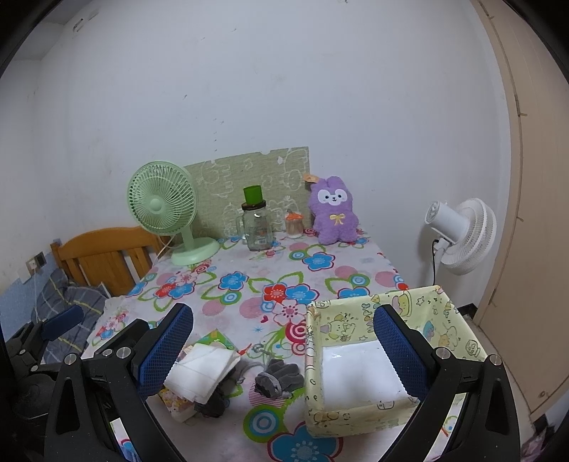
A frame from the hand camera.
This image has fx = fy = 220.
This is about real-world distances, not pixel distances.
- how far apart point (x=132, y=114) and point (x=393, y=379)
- Around 103.7 cm, point to point.
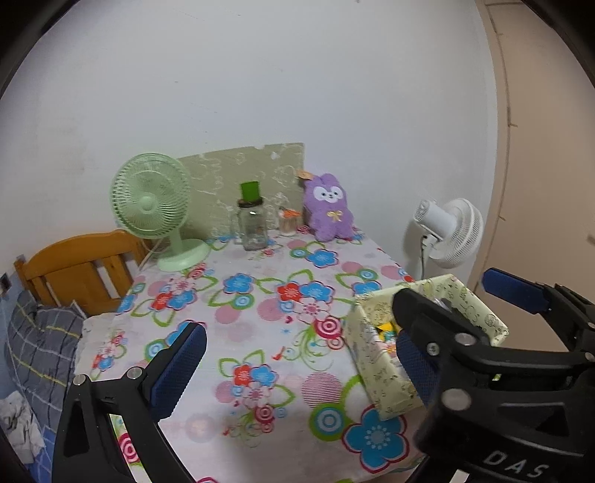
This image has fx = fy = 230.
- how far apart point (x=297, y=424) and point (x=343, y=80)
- Around 87.1 cm, point to point.
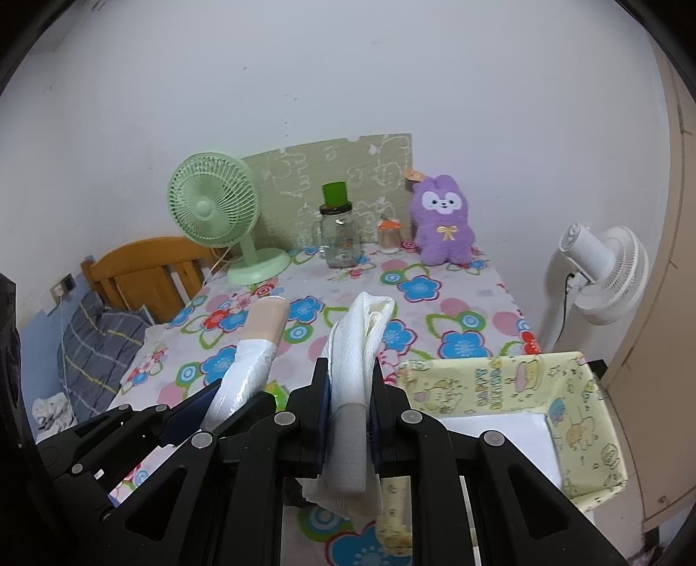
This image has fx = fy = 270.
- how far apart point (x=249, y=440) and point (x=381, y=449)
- Around 3.8 cm, point to point.
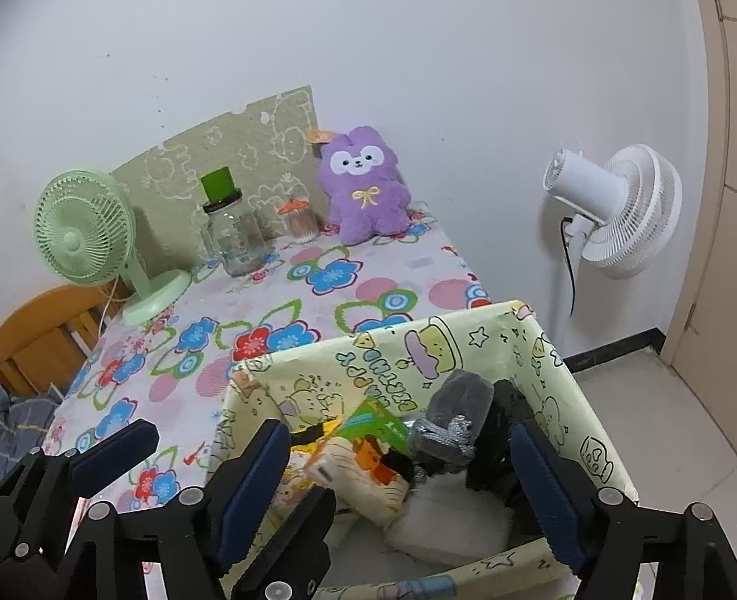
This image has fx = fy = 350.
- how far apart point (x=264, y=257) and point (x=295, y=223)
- Around 8.2 cm, point to point.
